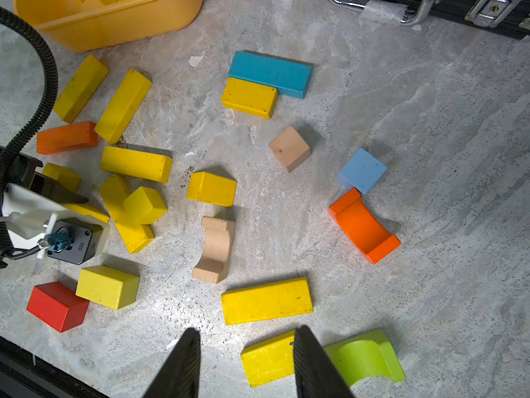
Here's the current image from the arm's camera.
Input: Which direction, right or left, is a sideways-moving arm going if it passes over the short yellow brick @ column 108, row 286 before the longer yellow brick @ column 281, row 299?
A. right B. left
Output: A
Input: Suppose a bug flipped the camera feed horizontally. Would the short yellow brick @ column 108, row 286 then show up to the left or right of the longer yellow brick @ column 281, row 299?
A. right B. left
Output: A
